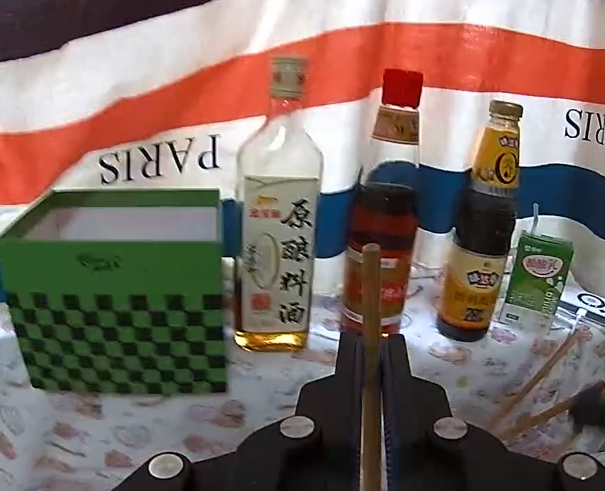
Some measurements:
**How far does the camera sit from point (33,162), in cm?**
It's roughly 30.0 centimeters from the lens.

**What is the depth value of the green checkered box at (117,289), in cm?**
The camera is 27.2 centimeters from the green checkered box at (117,289).

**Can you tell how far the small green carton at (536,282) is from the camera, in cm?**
The depth is 41.5 centimeters.

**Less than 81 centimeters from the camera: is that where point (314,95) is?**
Yep.

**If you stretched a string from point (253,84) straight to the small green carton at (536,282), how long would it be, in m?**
0.365 meters or so.

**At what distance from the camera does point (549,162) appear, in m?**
Looks like 0.410 meters.

